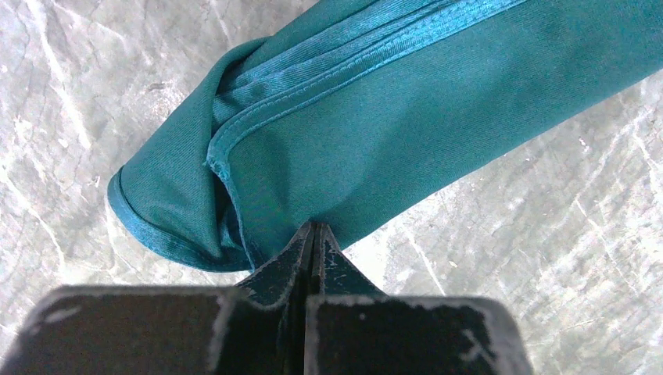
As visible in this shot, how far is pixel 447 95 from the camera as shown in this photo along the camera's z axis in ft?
0.42

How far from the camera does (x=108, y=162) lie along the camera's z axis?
0.489 feet

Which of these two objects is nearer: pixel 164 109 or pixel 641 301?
pixel 164 109

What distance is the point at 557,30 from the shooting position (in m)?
0.12

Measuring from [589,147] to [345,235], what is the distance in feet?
0.36

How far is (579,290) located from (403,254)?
9.0 cm

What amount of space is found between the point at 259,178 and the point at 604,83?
5.40 inches

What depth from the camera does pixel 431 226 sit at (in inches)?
6.12

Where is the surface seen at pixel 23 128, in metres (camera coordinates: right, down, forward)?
(-0.133, -0.027, 0.145)

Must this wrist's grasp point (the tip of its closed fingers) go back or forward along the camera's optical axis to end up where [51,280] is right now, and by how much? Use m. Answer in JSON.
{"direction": "forward", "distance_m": 0.021}

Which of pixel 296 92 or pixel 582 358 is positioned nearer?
pixel 296 92

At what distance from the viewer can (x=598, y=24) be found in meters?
0.12

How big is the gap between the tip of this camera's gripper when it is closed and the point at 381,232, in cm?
3.1

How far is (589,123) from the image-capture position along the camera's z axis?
0.453 feet

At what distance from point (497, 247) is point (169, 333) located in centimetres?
15.8

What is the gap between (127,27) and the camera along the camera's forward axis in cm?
13.0

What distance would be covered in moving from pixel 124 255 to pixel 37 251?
0.144 feet

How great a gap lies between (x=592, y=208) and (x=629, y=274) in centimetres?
4.4

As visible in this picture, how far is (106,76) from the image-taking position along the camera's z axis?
0.14 m

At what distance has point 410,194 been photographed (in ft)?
0.46

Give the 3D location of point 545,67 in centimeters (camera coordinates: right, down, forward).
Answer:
(8.0, -4.5, 12.4)

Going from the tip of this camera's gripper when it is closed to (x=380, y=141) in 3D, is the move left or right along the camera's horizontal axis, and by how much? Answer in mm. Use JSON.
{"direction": "right", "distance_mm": 26}

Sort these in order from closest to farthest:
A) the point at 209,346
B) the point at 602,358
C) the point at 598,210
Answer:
the point at 209,346 < the point at 598,210 < the point at 602,358

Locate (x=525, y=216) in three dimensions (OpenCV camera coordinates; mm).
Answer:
(89, 12, 153)

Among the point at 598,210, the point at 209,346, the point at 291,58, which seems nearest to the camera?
the point at 209,346

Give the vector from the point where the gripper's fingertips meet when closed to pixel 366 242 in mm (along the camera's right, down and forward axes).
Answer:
(23, 7, 10)

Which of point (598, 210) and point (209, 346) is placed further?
point (598, 210)
